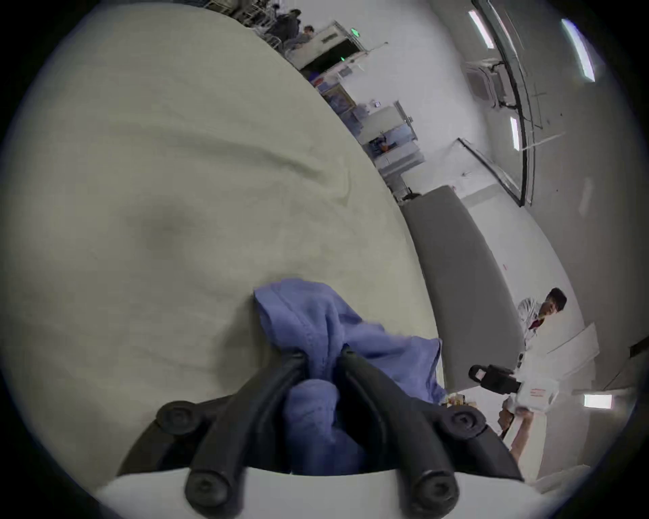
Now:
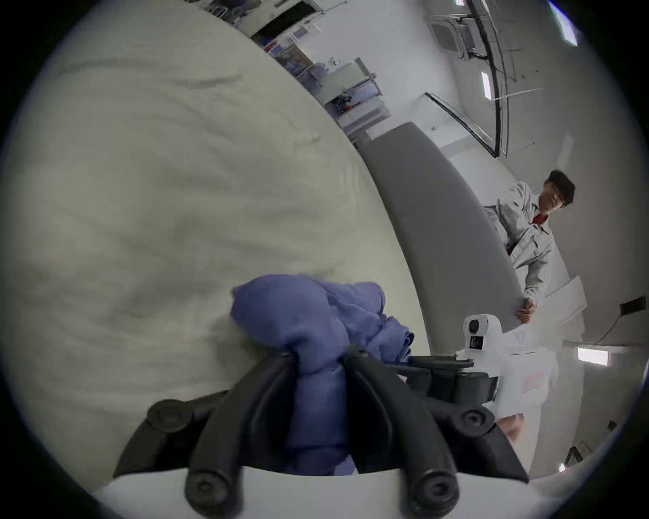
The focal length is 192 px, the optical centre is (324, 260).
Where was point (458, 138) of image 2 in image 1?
[487, 185]
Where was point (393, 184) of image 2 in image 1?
[428, 244]
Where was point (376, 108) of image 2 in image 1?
[411, 153]
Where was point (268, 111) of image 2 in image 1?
[370, 215]
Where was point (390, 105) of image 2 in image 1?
[425, 150]
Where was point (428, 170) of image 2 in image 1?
[458, 234]
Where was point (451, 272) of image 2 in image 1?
[468, 324]
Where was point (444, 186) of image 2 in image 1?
[470, 250]
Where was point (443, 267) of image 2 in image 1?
[462, 320]
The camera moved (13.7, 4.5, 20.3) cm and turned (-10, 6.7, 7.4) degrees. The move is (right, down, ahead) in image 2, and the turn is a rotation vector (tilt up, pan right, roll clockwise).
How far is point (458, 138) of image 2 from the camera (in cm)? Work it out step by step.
Match in image 1: (487, 185)
Lens distortion: too large to triangulate
Depth ≈ 556.0 cm
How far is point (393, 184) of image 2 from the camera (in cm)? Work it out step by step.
Match in image 1: (428, 244)
Lens distortion: too large to triangulate
Depth ≈ 105.2 cm
